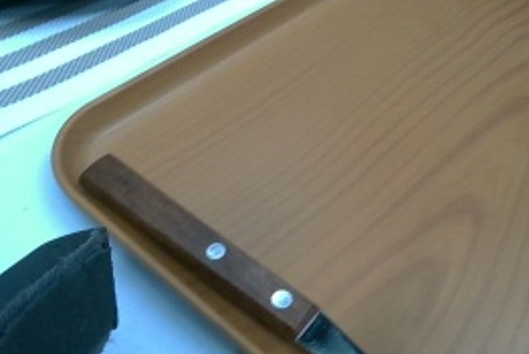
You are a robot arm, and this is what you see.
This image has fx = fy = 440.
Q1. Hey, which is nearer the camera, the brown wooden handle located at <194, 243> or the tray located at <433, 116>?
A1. The brown wooden handle.

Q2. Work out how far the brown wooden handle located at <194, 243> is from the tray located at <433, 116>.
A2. 13.7 centimetres.

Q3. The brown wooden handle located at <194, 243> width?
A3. 1.4 centimetres.

